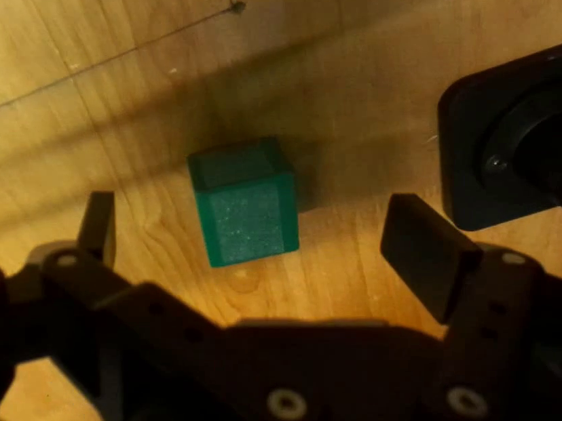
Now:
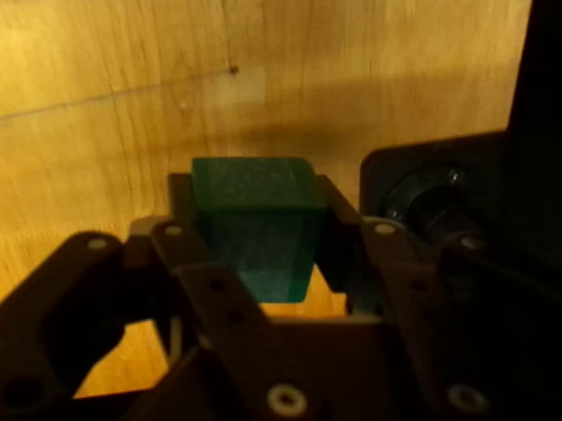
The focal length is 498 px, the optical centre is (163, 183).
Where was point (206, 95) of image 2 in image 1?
[203, 50]
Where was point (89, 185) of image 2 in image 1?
[70, 200]
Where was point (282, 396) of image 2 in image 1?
on the gripper
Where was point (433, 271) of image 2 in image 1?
on the gripper
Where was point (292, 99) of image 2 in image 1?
[329, 32]
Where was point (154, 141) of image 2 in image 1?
[142, 125]
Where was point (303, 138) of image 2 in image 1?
[350, 85]
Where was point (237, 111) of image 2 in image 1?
[252, 65]
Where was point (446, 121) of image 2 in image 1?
[560, 20]
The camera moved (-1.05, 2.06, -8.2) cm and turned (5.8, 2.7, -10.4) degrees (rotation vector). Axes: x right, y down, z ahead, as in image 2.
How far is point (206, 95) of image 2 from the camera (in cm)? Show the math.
Same point in image 1: (203, 50)
Lens distortion: small
Corrected for the turn = (203, 50) rotated by (-5.8, -2.7, 10.4) degrees = (197, 110)
Shift in y = 110 - 95 = 15 px
Pixels from centre = 110 - 183 = -73 px
Depth = (focal length × move down - pixels from centre × move ahead) / shift = (498 × 2.06 - (-73) × (-8.2)) / 15 = (1025.88 - 598.6) / 15 = 427.28 / 15 = 28.5 cm
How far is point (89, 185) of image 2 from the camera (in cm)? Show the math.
Same point in image 1: (70, 200)
Lens distortion: small
Corrected for the turn = (70, 200) rotated by (-5.8, -2.7, 10.4) degrees = (39, 231)
Shift in x = 39 - 89 = -50 px
Pixels from centre = 39 - 163 = -124 px
Depth = (focal length × move right - pixels from centre × move ahead) / shift = (498 × (-1.05) - (-124) × (-8.2)) / (-50) = (-522.9 - 1016.8) / (-50) = -1539.7 / (-50) = 30.8 cm
